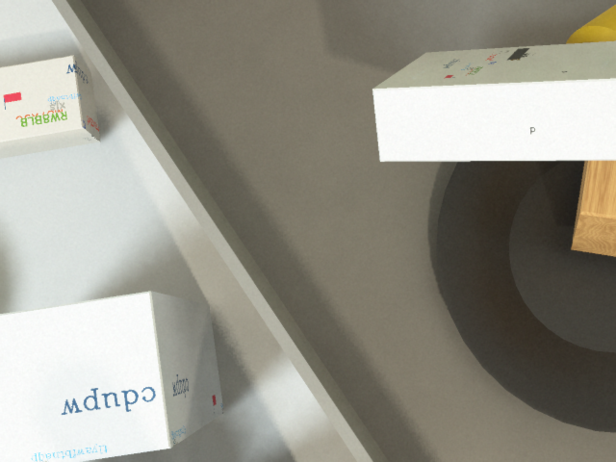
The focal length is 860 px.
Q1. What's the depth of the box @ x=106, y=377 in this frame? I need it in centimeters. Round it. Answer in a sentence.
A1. Relative to the camera, the box @ x=106, y=377 sits at a depth of 36 centimetres.

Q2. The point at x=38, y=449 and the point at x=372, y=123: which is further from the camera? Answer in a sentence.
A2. Of the point at x=38, y=449 and the point at x=372, y=123, the one sitting further away is the point at x=372, y=123.

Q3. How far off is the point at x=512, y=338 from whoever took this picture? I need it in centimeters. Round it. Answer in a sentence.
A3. From the lens, the point at x=512, y=338 is about 50 centimetres away.

